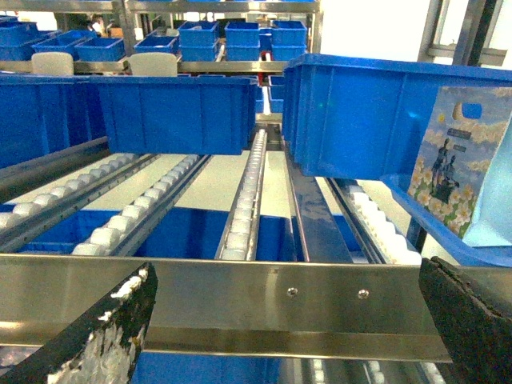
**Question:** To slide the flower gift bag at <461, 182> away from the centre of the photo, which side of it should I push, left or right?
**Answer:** left

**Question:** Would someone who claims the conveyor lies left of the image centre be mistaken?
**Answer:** yes

